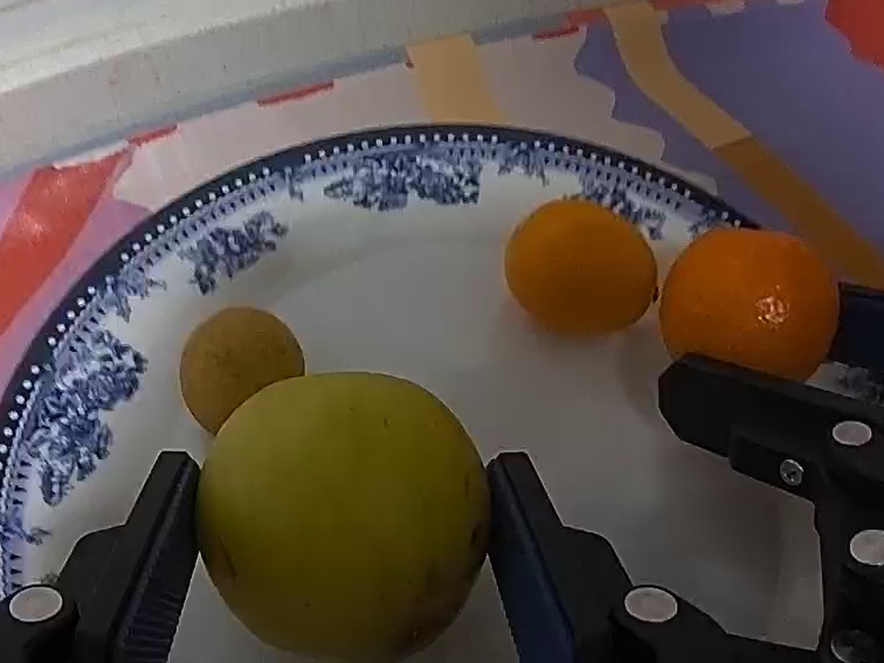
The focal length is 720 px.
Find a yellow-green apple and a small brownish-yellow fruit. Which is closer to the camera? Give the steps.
Yellow-green apple: at (343, 516), depth ≈ 9.2 cm
Small brownish-yellow fruit: at (239, 364), depth ≈ 14.8 cm
Depths: 9.2 < 14.8
Answer: yellow-green apple
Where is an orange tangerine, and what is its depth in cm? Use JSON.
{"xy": [748, 297], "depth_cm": 12.6}
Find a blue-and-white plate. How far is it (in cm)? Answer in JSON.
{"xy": [70, 392], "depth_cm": 15.8}
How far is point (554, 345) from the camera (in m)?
0.171
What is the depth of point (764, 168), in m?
0.221
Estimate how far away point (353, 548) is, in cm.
9.1
